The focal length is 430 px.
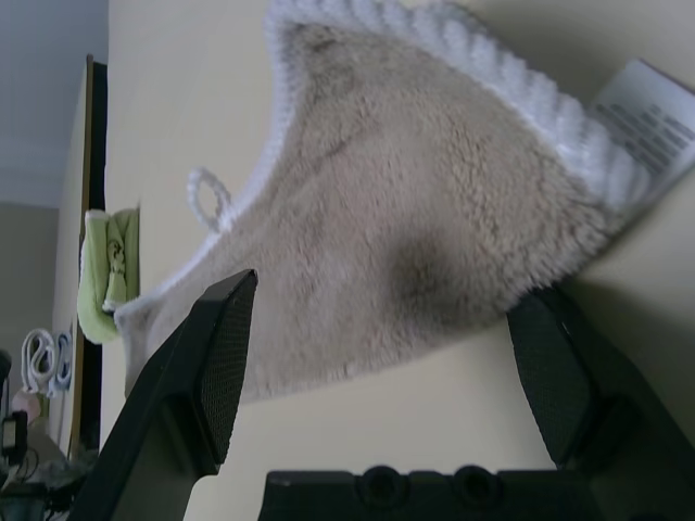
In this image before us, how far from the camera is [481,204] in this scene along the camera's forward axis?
13.0cm

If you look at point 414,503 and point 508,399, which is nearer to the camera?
point 414,503

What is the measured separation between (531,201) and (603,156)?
0.074ft

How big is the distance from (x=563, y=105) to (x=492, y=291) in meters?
0.052

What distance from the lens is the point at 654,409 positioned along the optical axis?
0.250 ft

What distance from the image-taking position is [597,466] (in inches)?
3.37

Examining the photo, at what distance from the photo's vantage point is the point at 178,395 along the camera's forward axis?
79mm

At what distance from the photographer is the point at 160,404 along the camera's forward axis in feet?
0.252

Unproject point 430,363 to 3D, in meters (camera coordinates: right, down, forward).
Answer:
(0.034, 0.039, 0.162)

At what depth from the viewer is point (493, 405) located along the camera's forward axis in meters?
0.140

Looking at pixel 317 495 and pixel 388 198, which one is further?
pixel 388 198

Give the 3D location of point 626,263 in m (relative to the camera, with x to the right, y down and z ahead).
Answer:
(0.076, 0.001, 0.113)

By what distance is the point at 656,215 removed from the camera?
10.8 cm

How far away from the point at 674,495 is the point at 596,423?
0.055ft

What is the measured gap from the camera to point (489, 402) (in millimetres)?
141

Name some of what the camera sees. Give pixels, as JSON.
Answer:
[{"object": "white tag", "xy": [652, 114]}]

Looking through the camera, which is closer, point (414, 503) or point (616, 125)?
point (414, 503)
